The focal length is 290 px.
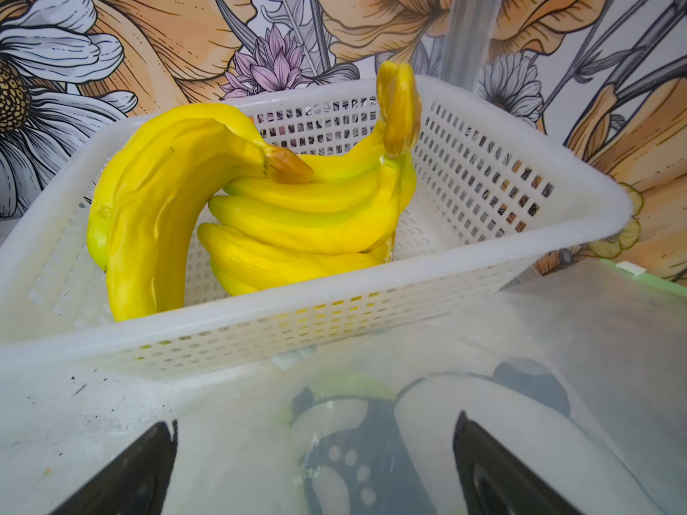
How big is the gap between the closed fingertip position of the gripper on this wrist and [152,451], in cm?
4.8

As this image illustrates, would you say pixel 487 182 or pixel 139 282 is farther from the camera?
pixel 487 182

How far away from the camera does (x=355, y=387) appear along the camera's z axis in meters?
0.203

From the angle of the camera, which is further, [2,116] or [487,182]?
[2,116]

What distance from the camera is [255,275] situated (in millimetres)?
193

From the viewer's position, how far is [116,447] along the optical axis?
0.568 feet

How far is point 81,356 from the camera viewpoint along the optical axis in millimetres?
109

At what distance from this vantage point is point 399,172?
194 millimetres

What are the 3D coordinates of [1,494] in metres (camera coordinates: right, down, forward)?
(-0.215, 0.138, 0.153)

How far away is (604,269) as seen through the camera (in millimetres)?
262

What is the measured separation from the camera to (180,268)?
0.188 m

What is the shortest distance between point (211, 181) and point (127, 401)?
0.534 ft

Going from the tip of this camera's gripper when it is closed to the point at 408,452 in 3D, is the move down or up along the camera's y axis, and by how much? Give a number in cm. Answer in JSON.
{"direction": "down", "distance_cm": 5.7}

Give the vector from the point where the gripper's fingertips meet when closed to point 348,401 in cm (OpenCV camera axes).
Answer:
(1.2, 3.8, 10.4)

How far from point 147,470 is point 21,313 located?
0.132m

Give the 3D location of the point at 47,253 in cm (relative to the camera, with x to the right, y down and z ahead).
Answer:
(-18.3, -0.2, 16.0)

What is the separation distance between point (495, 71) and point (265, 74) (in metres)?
0.272

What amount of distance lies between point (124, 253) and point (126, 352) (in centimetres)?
5.0

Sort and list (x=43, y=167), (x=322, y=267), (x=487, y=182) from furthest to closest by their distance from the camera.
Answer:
(x=43, y=167)
(x=487, y=182)
(x=322, y=267)

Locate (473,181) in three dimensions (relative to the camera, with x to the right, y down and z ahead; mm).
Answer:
(113, -62, 272)

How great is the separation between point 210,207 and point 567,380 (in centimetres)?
28.9

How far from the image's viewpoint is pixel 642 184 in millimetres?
238

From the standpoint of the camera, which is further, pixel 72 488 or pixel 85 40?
pixel 85 40

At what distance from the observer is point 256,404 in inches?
7.63

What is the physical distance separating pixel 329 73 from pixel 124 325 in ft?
1.243

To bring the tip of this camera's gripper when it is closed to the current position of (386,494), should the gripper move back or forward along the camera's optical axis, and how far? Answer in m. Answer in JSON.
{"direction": "forward", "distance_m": 0.070}

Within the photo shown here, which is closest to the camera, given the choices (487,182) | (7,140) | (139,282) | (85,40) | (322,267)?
(139,282)
